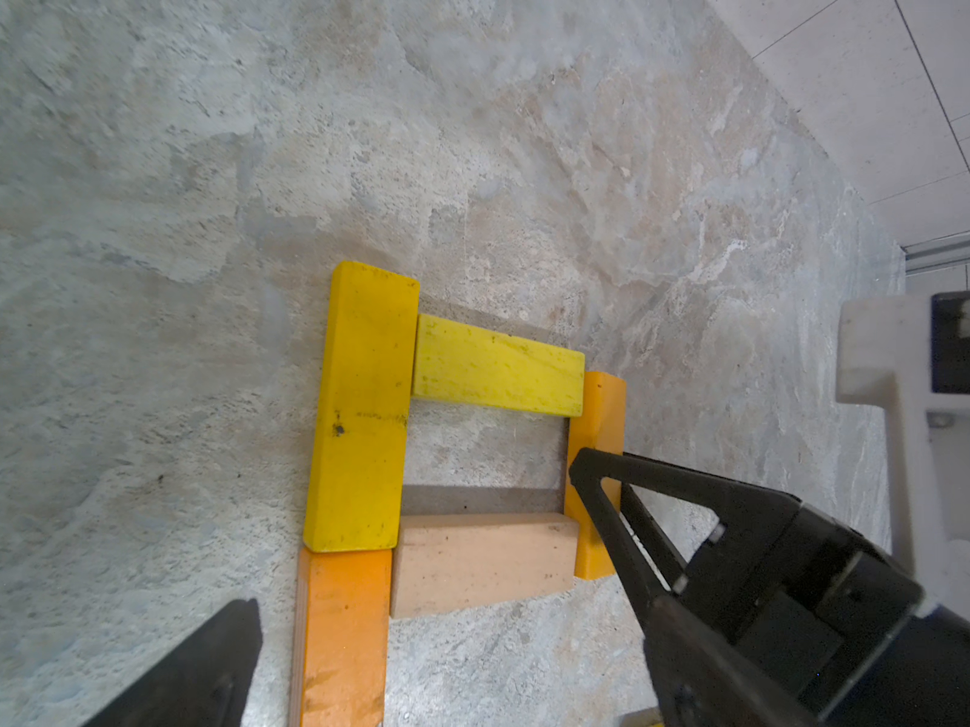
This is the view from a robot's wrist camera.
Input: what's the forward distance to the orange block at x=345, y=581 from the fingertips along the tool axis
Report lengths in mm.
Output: The orange block at x=345, y=581: 27 mm.
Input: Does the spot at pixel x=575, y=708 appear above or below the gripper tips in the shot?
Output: The spot at pixel x=575, y=708 appears below the gripper tips in the shot.
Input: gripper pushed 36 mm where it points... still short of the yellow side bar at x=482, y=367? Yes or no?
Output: Yes
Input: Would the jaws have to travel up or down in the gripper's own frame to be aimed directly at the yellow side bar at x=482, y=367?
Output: The gripper should go up.
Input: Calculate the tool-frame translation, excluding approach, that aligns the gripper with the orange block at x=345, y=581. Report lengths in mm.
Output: The gripper should go 34 mm left and 24 mm down.
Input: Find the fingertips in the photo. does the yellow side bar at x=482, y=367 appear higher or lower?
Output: The yellow side bar at x=482, y=367 is higher in the photo.
